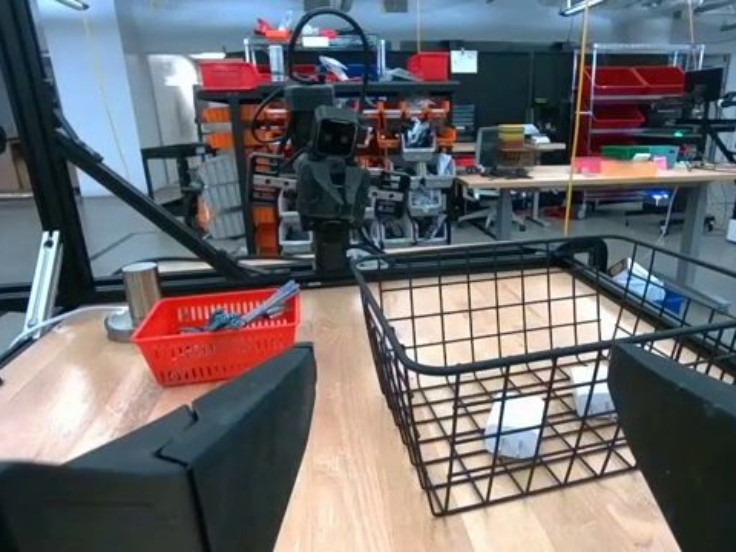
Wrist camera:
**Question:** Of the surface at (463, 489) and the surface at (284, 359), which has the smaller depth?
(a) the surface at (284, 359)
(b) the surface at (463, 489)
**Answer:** a

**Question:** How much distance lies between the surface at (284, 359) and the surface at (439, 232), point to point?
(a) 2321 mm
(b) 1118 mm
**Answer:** a

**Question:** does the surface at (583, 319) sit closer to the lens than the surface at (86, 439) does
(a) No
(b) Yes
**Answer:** a

